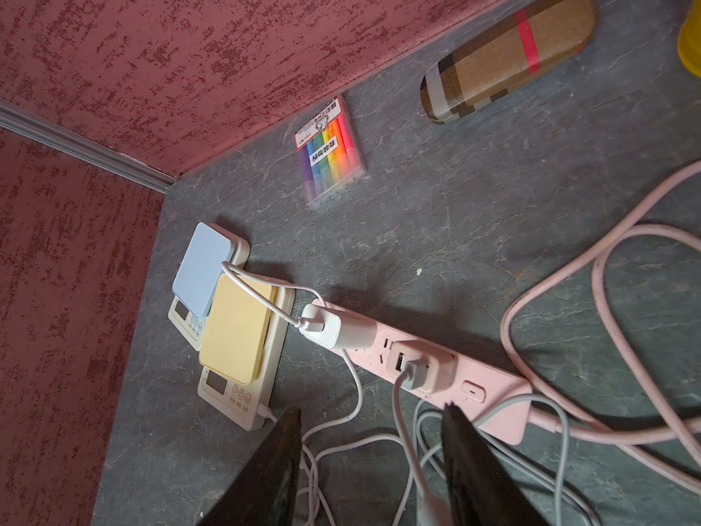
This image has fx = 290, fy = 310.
Q1. Work out how far the white lead at pixel 266,413 is from the camera's viewpoint. Answer in m.
A1. Depth: 0.364 meters.

Q2. Depth check: which is nearer the camera, the spot at 682,463 or the spot at 351,499?
A2. The nearer one is the spot at 682,463.

Q3. Tell me how much more distant the spot at 150,138 is than the pink power strip at pixel 488,386. Answer in m.
A3. Around 0.419 meters, I think.

